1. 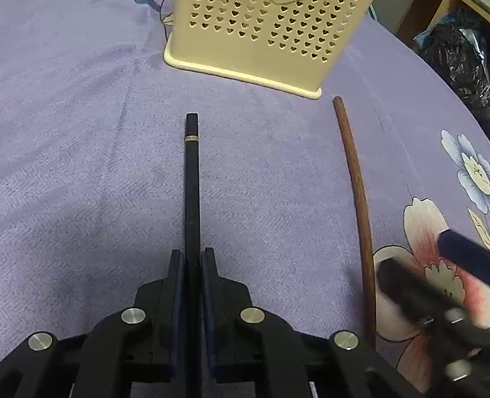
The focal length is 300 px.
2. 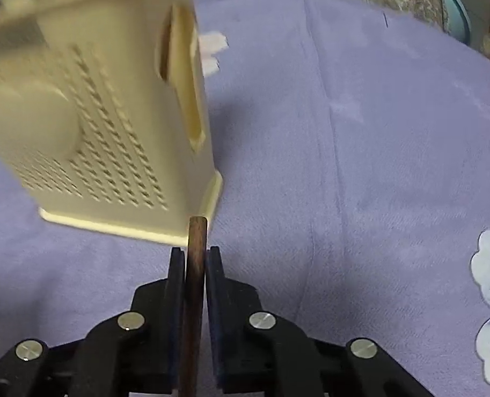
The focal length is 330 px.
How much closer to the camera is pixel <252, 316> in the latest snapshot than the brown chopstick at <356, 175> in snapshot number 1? 11 cm
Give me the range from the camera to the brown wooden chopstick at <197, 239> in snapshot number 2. ~13 cm
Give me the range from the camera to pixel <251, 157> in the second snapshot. ~24 cm
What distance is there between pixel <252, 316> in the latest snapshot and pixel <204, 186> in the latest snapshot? ~12 cm
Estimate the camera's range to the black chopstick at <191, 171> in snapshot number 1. ~16 cm
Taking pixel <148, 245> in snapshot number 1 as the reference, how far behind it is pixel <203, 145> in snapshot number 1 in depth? ~4 cm
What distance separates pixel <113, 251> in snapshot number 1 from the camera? ~12 cm
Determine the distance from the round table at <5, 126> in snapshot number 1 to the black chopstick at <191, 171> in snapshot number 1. ~12 cm
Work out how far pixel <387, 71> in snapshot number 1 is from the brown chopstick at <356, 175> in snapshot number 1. ~24 cm
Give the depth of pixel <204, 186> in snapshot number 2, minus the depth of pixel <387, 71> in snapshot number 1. -15 cm
